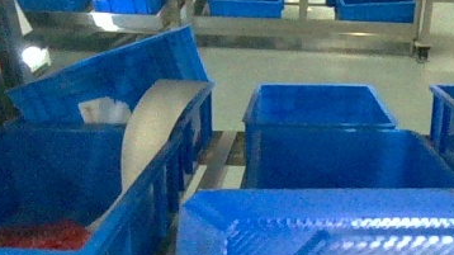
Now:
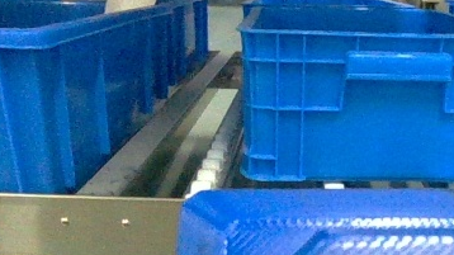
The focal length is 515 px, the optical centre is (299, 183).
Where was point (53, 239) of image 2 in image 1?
out of view
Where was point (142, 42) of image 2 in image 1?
[159, 183]
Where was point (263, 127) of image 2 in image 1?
out of view
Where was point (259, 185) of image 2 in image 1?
out of view
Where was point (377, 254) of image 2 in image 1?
moved
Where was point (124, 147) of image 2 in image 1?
out of view
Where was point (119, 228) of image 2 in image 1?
out of view
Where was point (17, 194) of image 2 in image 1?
out of view
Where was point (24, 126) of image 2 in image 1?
out of view
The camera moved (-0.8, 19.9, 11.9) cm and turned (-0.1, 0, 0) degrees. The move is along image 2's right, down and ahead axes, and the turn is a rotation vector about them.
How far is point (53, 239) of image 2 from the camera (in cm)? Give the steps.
In image 1: out of view, so can't triangulate
Estimated depth ≈ 49.1 cm
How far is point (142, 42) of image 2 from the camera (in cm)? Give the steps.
In image 1: (159, 183)
Lens distortion: small
Corrected for the turn = (159, 183) rotated by (0.1, 0, 0) degrees = (159, 182)
Shift in y = 182 − 42 = 140 px
Pixels from centre = 182 − 183 = -1 px
Depth = (focal length × move down − pixels from centre × move ahead) / shift = (515 × 19.9 − (-1) × 11.9) / 140 = (10248.5 − (-11.9)) / 140 = 10260.4 / 140 = 73.3 cm
